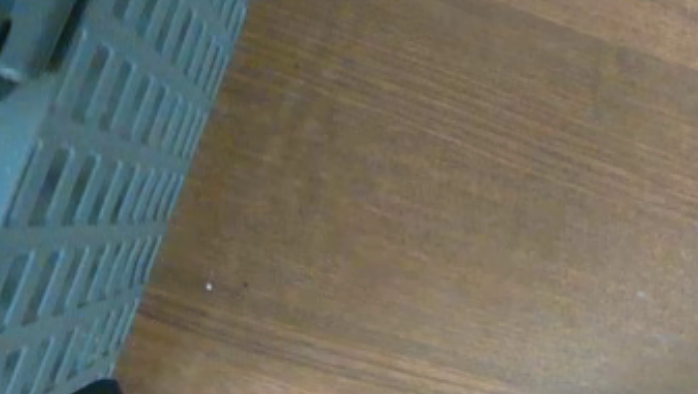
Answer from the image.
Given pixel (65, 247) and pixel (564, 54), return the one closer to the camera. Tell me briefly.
Pixel (65, 247), by the look of it.
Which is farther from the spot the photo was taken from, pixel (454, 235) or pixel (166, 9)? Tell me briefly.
It's pixel (454, 235).
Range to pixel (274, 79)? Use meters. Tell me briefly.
Its depth is about 0.457 m.
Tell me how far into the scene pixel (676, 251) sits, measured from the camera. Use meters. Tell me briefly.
The depth is 0.424 m.
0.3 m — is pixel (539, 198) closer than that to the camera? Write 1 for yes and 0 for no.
0
